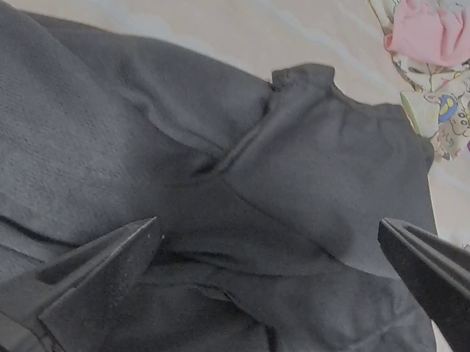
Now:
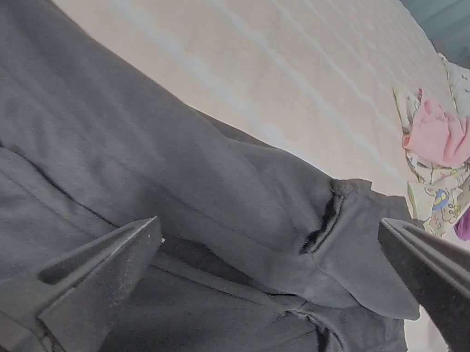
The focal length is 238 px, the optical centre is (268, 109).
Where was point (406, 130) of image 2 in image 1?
[387, 30]
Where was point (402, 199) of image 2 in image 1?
[398, 108]
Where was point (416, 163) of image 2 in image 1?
[408, 69]
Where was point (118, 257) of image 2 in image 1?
on the gripper
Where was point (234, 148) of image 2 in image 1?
[75, 44]
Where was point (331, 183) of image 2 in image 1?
[263, 85]
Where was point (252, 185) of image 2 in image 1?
[104, 92]
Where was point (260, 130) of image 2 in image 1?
[129, 21]
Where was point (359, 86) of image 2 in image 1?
out of view
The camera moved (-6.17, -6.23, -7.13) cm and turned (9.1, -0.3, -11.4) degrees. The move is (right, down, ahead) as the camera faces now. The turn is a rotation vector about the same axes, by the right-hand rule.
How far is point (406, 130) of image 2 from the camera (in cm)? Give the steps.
Match in image 1: (387, 30)
Lens distortion: too large to triangulate
Estimated depth ≈ 37.9 cm
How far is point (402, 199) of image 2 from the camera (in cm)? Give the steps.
Match in image 1: (398, 108)
Lens distortion: too large to triangulate
Estimated depth ≈ 27.8 cm
